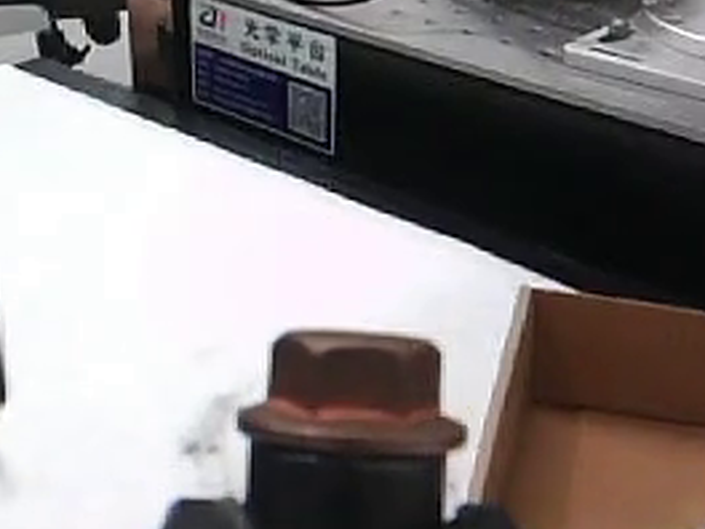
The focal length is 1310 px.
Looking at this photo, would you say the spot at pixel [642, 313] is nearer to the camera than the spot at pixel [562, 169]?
yes

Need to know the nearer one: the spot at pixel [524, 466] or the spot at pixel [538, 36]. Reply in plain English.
Depth-wise, of the spot at pixel [524, 466] and the spot at pixel [538, 36], the nearer is the spot at pixel [524, 466].

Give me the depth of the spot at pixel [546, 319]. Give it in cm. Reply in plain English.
In this image, the depth of the spot at pixel [546, 319] is roughly 46.6 cm.

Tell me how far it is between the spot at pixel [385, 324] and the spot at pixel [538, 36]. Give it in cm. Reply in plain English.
The Euclidean distance from the spot at pixel [385, 324] to the spot at pixel [538, 36] measures 21.6 cm.

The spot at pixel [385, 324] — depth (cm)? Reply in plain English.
The spot at pixel [385, 324] is at a depth of 52.9 cm.

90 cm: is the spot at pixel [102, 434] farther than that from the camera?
no

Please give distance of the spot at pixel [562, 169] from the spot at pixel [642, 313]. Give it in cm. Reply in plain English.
From the spot at pixel [562, 169] to the spot at pixel [642, 313] it is 17.2 cm.

